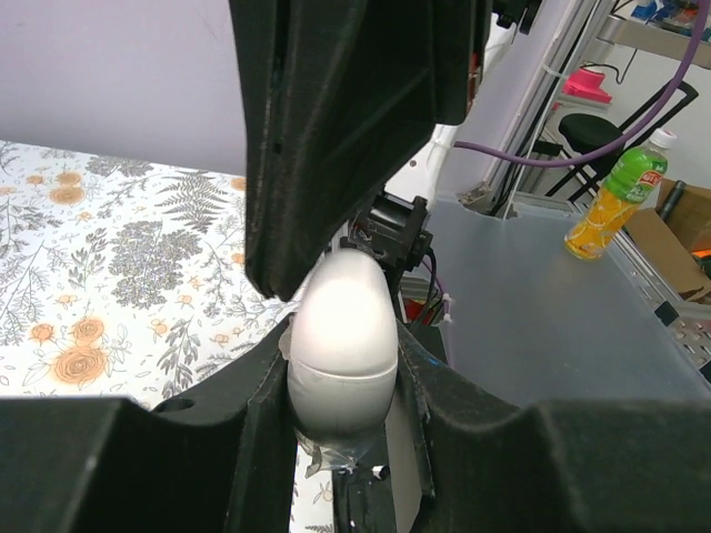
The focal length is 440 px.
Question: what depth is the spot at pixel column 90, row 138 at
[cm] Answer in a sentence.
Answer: The range from the camera to the spot at pixel column 90, row 138 is 67.8 cm.

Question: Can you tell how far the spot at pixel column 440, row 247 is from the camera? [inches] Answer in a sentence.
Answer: In this image, the depth of the spot at pixel column 440, row 247 is roughly 26.4 in.

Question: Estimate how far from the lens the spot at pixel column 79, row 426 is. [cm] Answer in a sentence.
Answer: The z-distance from the camera to the spot at pixel column 79, row 426 is 3.3 cm.

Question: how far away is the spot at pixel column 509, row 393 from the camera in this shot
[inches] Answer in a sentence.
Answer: The distance between the lens and the spot at pixel column 509, row 393 is 19.2 in.

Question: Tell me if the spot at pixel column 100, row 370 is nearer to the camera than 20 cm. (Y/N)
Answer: N.

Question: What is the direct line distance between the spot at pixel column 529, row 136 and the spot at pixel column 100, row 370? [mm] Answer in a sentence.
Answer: Measured in 3D, the distance from the spot at pixel column 529, row 136 to the spot at pixel column 100, row 370 is 677 mm.

